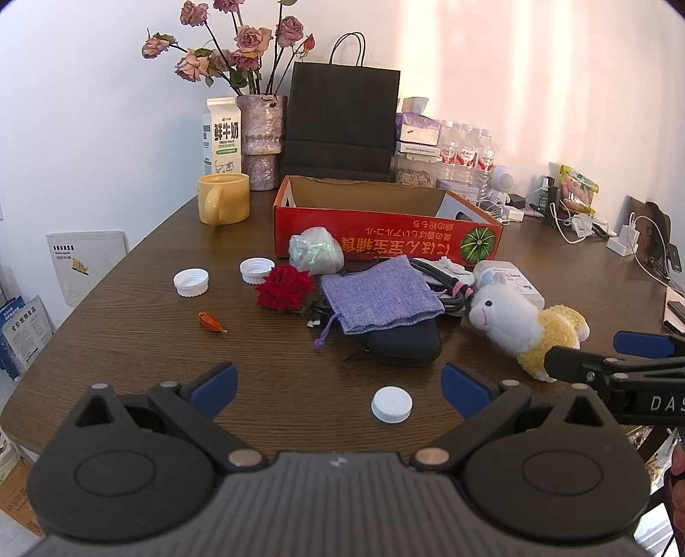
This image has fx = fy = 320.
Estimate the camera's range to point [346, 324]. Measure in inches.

10.4

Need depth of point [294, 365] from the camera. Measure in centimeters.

26.2

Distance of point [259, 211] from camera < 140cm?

yes

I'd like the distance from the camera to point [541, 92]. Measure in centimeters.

71.9

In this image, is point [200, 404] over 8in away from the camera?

no

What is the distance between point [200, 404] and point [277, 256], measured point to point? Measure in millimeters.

346

